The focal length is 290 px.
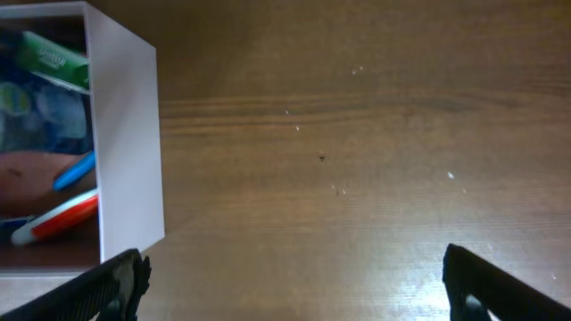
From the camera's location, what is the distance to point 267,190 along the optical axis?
0.285m

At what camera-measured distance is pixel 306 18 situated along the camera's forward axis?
27.4 centimetres

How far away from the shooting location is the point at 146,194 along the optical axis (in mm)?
263

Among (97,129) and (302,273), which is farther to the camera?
(302,273)

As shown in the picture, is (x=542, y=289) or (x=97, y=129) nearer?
(x=97, y=129)

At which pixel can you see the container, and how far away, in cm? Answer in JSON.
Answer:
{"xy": [129, 134], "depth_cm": 23.6}

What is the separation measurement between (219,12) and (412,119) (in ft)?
0.691

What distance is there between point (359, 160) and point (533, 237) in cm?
17.8

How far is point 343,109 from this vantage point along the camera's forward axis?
275mm

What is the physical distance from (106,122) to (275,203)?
0.159m

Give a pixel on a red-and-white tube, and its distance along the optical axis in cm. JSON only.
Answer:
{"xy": [58, 218], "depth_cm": 26.8}

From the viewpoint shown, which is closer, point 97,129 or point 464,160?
point 97,129

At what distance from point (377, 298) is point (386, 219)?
7.9 centimetres

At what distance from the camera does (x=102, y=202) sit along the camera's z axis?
7.97 inches

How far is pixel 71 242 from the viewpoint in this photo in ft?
0.966

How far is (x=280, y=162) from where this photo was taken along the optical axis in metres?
0.282

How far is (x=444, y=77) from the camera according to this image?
0.267 metres

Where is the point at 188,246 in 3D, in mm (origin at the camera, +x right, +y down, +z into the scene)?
(-96, 89, 294)

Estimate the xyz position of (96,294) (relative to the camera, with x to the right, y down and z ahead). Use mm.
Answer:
(-47, 34, 72)

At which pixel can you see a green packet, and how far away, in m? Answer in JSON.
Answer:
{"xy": [53, 54], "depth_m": 0.201}
